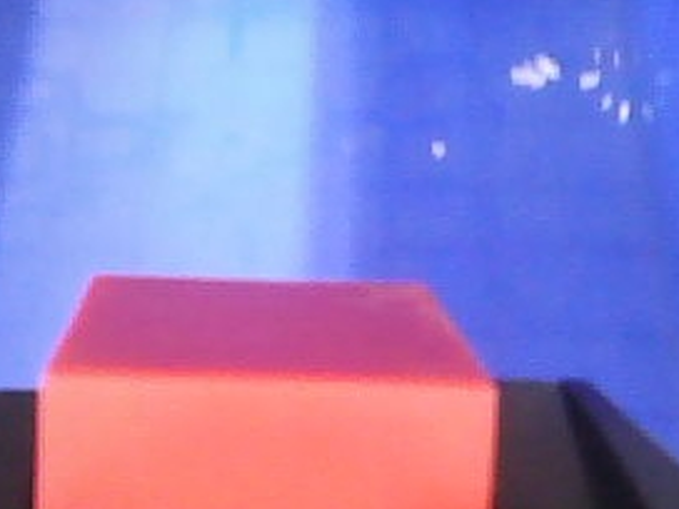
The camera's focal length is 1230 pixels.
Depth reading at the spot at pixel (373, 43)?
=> about 505 millimetres
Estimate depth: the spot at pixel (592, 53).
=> about 498 millimetres
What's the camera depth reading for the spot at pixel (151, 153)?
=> about 475 millimetres
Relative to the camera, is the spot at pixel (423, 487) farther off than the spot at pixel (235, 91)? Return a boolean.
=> false
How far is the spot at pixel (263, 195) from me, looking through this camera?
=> about 463 millimetres
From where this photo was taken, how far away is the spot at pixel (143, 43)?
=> about 509 millimetres
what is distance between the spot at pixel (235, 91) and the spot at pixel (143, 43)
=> about 49 millimetres
